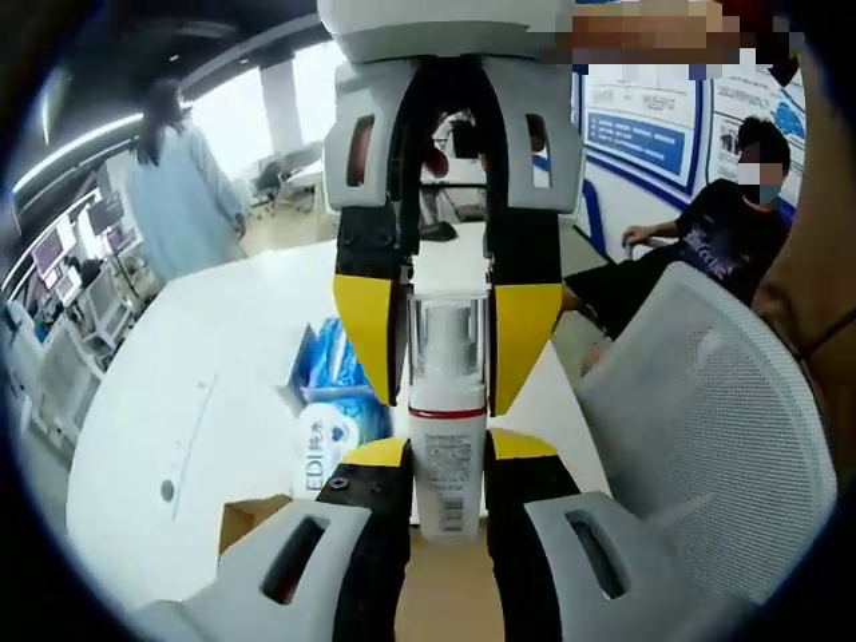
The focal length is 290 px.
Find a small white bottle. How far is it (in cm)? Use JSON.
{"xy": [447, 327], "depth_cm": 8.6}
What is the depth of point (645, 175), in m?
1.21
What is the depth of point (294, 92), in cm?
302.8
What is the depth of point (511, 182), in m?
0.07
